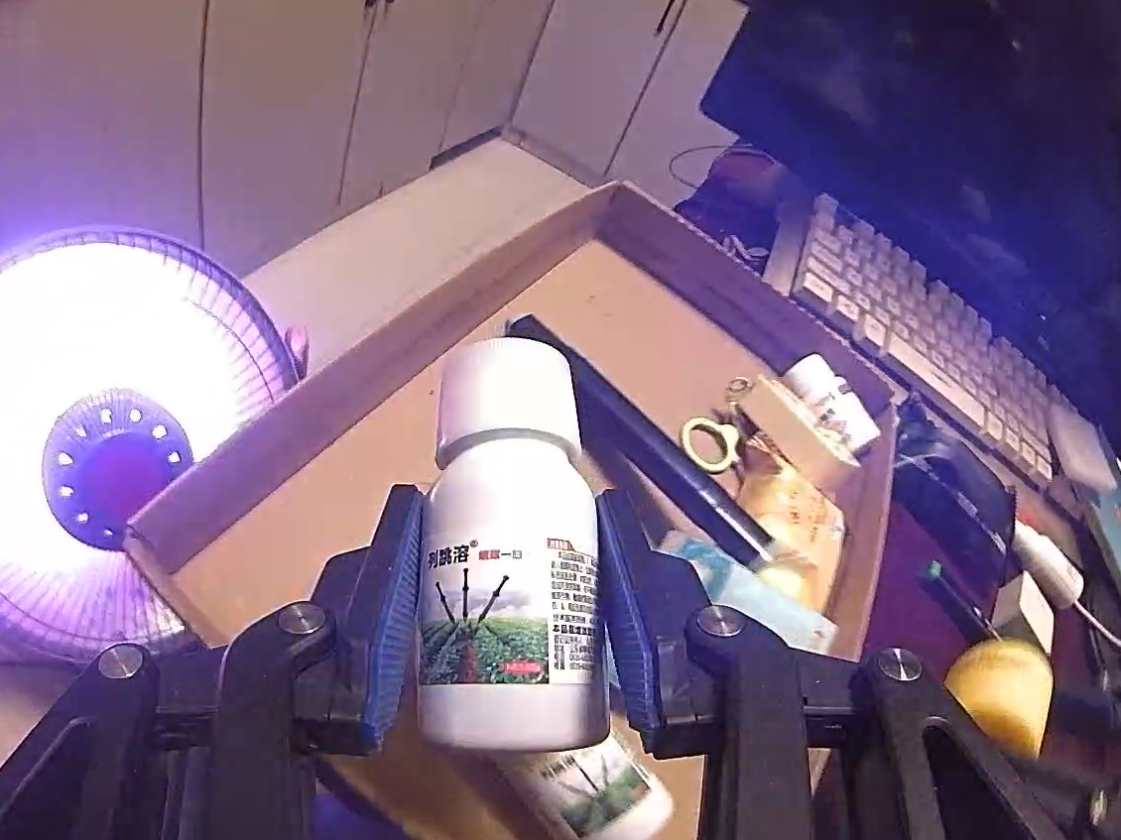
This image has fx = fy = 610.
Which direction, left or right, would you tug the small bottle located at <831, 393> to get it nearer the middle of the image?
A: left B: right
A: left
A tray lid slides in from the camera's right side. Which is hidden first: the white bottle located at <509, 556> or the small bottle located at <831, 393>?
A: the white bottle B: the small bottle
B: the small bottle
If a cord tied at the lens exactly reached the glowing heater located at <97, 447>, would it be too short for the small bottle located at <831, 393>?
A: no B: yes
A: no
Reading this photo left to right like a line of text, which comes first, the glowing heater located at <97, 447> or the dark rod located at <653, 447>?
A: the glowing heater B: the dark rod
A: the glowing heater
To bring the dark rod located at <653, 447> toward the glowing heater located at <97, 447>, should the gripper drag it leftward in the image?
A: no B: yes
B: yes
